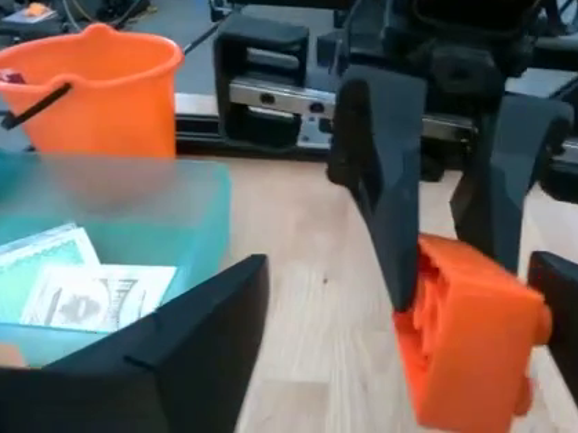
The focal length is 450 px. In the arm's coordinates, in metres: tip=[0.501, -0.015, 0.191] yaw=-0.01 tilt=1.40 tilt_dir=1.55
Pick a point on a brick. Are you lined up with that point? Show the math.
Brick: at (469, 330)
Spot straight below the gripper: (388, 327)
Offset right in the image ≈ 0.012 m
Offset up in the image ≈ -0.023 m
Image right, in the arm's axes = (cos(yaw), sin(yaw)) = (cos(-0.01), sin(-0.01)) = (1.000, -0.010)
Image up, in the arm's axes = (-sin(yaw), cos(yaw)) = (0.010, 1.000)
Move = offset right · image right + offset up · image up = 0.012 · (1.000, -0.010) + (-0.023) · (0.010, 1.000) = (0.012, -0.023) m
New position = tip + move = (0.501, -0.015) + (0.012, -0.023) = (0.513, -0.038) m
Distance to move = √(0.012² + (-0.023)²) = 0.026 m
Lined up (within 0.02 m)? 0.026 ≥ 0.02, so no
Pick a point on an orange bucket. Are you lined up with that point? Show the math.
Orange bucket: at (83, 88)
Spot straight below the gripper: (388, 327)
Offset right in the image ≈ -0.226 m
Offset up in the image ≈ 0.261 m
Image right, in the arm's axes = (cos(yaw), sin(yaw)) = (cos(-0.01), sin(-0.01)) = (1.000, -0.010)
Image up, in the arm's axes = (-sin(yaw), cos(yaw)) = (0.010, 1.000)
Move = offset right · image right + offset up · image up = -0.226 · (1.000, -0.010) + 0.261 · (0.010, 1.000) = (-0.223, 0.263) m
New position = tip + move = (0.501, -0.015) + (-0.223, 0.263) = (0.278, 0.248) m
Distance to move = √((-0.223)² + 0.263²) = 0.345 m
Lined up (within 0.02 m)? 0.345 ≥ 0.02, so no
